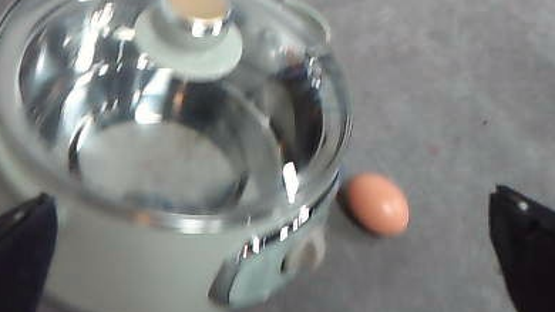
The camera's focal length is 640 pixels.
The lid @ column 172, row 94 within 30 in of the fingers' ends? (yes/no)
Yes.
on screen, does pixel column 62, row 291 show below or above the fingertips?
In the picture, pixel column 62, row 291 is below the fingertips.
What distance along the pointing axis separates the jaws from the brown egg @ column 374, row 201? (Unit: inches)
13.8 in along the approach axis.
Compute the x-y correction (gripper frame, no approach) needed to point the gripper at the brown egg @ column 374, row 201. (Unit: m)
You'd move 0.083 m right and 0.209 m down.
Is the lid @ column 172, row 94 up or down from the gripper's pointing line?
It's down.
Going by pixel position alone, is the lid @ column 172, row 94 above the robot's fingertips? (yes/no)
Yes.
